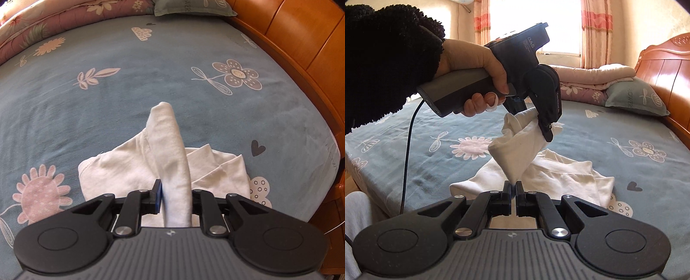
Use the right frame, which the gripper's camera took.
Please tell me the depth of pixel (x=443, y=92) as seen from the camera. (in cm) Depth: 13.2 centimetres.
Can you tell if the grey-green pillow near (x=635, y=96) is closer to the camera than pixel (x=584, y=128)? No.
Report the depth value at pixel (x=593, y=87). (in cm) Roughly 95.8 centimetres.
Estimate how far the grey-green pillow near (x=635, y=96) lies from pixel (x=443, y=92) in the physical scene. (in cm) That's roughly 98.8 centimetres.
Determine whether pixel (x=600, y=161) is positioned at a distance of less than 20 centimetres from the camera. No.
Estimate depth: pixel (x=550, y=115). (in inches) The depth is 9.0 inches.
